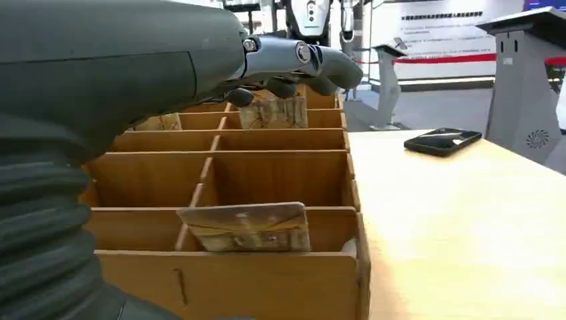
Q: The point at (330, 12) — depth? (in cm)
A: Depth: 226 cm.
